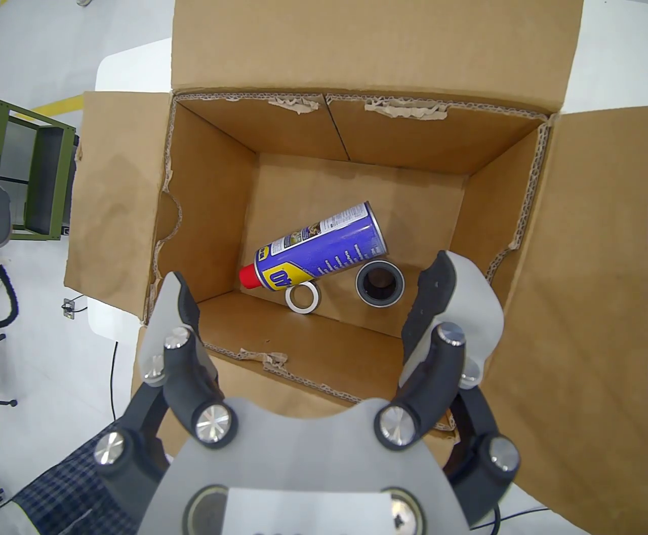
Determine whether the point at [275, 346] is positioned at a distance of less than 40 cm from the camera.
Yes
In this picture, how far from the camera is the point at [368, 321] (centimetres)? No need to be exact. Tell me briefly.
34 cm, roughly.
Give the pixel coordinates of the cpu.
I'd need a view that shows the cpu, and this one doesn't.
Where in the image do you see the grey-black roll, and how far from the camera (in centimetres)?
[378, 282], 28 cm
